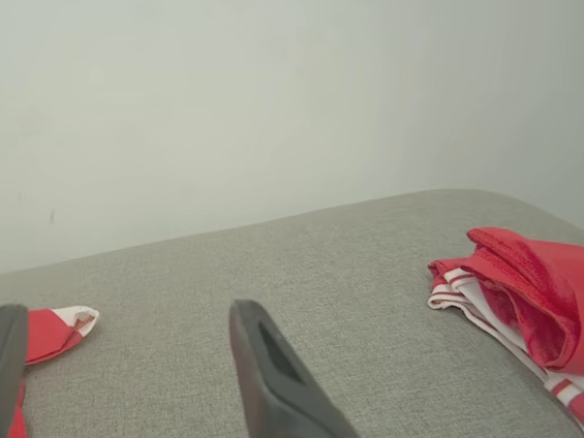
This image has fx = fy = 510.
> Estimate the real-world distance between point <516, 363> and point <24, 239>. (in cm) Roughly is fine. Answer in JSON.
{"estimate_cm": 56}
> Estimate the real-world distance between point <486, 158> and point <180, 212>. (in cm) Roughly is fine. Answer in JSON.
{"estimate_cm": 39}
> Estimate the real-world distance between point <94, 133> and point <388, 141>. (in cm) Roughly is fine. Answer in JSON.
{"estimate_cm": 36}
> Please report the distance between the lens and point <24, 239>. (in cm) Roughly is fine. Answer in JSON.
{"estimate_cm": 61}
